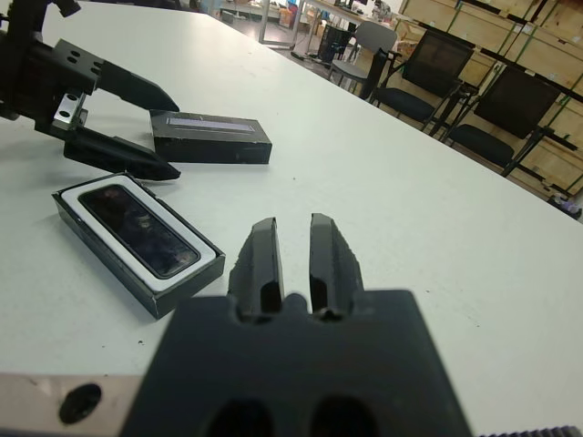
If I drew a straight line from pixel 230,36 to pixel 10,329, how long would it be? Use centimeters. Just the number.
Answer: 74.5
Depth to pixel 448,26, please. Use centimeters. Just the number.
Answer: 238.1
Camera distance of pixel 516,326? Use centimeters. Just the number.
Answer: 23.4
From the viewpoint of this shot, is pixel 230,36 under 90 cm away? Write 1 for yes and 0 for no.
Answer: 1
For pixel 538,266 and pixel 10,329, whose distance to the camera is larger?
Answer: pixel 538,266
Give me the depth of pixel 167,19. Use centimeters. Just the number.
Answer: 61.9
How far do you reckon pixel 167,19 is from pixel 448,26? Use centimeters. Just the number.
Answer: 275.8
